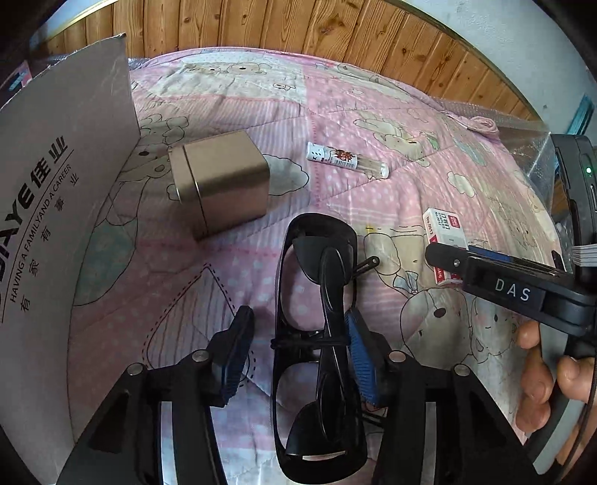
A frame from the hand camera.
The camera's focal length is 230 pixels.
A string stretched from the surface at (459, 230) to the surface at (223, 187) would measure 196 millimetres.
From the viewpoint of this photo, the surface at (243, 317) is 103 millimetres away.
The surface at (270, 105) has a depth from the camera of 234 millimetres.
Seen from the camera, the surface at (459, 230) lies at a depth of 171 millimetres.
